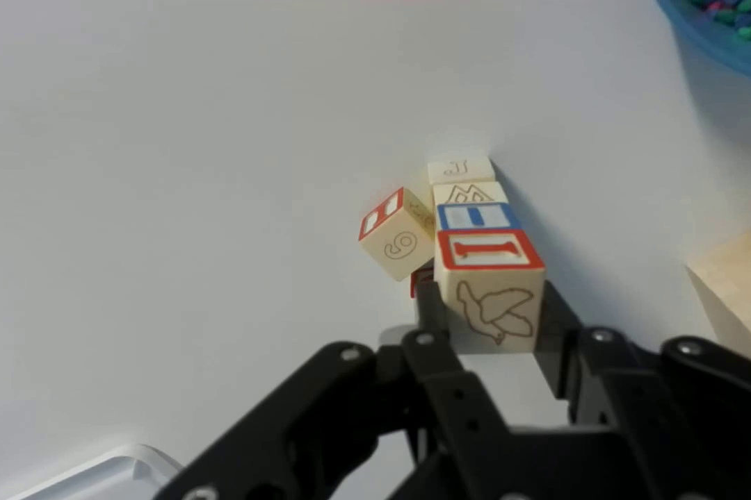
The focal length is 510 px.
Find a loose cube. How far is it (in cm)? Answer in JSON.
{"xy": [400, 242], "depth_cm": 24.6}
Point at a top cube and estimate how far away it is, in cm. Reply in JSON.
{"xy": [497, 312], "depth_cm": 15.6}
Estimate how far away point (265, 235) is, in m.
0.28
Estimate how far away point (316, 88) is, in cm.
24.0
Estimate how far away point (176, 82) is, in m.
0.24
